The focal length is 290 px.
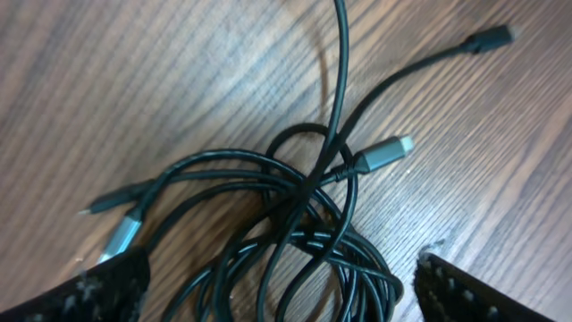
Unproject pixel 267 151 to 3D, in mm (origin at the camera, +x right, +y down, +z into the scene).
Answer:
(-11, -6, 164)

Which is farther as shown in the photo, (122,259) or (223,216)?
(223,216)

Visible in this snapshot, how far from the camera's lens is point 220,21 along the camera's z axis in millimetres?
156

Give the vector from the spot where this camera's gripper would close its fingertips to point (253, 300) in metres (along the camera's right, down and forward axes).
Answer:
(-0.019, 0.050, 0.079)

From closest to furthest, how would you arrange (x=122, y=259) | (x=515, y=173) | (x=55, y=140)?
(x=122, y=259)
(x=55, y=140)
(x=515, y=173)

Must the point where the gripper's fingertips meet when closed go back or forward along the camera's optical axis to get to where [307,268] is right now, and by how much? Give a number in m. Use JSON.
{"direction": "forward", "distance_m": 0.069}

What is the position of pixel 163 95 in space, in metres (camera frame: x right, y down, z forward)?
(-0.068, -0.036, 0.158)

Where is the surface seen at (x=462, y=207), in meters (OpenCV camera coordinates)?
(0.109, 0.029, 0.179)

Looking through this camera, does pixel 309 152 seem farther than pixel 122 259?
Yes

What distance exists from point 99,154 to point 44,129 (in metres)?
0.03

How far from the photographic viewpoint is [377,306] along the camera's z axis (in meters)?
0.16

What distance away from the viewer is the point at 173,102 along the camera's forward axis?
159 mm

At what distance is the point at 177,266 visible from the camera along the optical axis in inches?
6.62

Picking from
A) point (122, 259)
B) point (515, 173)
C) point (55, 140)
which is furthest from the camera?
point (515, 173)

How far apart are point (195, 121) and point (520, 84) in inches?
7.65

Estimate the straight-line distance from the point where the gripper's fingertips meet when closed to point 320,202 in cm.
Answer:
7.3

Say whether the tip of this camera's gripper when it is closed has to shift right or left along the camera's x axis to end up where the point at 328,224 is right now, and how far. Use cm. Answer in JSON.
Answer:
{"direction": "right", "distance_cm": 2.5}

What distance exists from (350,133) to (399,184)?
43 mm

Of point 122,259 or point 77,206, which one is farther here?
point 77,206

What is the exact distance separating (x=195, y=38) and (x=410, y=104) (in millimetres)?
127

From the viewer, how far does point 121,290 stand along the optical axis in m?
0.08

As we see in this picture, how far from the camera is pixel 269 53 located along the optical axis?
160 millimetres

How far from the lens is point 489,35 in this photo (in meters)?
0.17

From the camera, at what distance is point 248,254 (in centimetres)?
15.8

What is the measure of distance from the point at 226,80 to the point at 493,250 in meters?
0.20

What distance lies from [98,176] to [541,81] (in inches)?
10.46

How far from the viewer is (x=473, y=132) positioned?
0.573ft
